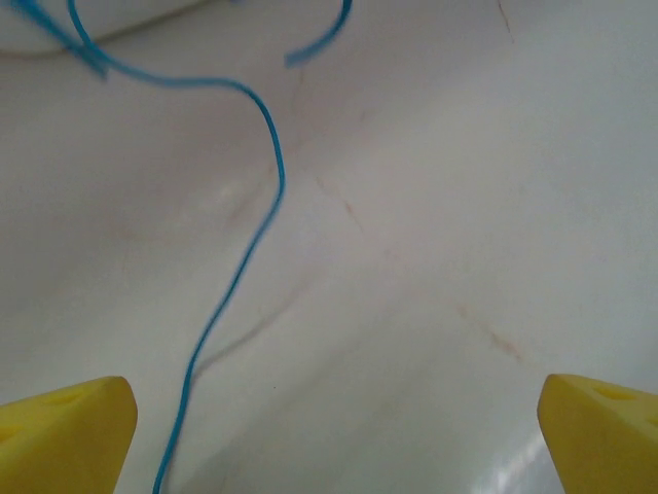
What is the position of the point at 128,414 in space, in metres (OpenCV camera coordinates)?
(-0.047, 0.039, 0.093)

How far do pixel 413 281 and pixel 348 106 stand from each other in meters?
0.080

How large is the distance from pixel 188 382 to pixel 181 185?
0.073 meters

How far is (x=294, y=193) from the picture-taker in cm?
15.8

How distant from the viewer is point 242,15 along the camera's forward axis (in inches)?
7.35

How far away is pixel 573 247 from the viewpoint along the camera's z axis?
159 mm

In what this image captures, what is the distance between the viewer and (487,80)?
7.28 inches

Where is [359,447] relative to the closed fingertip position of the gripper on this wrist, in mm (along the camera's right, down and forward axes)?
(8, 30, 36)

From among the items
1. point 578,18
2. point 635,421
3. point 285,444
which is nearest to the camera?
point 635,421

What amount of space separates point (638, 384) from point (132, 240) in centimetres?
19.0

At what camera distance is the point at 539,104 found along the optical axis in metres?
0.183

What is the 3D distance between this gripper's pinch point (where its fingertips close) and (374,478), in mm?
52

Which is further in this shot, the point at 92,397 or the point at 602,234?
the point at 602,234

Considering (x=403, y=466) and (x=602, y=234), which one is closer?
(x=403, y=466)

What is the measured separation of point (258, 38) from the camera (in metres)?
0.183

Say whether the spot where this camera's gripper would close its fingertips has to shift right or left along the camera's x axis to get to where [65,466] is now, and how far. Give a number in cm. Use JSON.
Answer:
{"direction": "left", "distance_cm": 4.9}

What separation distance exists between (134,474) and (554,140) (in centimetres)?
20.4

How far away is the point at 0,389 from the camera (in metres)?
0.127

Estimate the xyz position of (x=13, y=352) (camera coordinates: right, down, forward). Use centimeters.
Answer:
(-10.3, 3.5, 13.1)

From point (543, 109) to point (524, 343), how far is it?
0.107 metres

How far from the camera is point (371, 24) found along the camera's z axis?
0.191 meters

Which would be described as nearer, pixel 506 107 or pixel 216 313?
pixel 216 313

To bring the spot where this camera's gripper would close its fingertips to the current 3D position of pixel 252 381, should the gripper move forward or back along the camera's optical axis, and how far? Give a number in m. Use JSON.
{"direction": "forward", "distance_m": 0.040}

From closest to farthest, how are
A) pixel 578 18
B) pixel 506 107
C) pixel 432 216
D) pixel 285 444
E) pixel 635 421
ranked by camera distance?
1. pixel 635 421
2. pixel 285 444
3. pixel 432 216
4. pixel 506 107
5. pixel 578 18

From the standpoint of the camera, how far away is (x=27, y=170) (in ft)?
0.501

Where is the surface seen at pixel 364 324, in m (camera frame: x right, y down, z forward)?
(0.012, 0.028, 0.143)

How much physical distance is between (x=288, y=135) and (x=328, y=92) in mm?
28
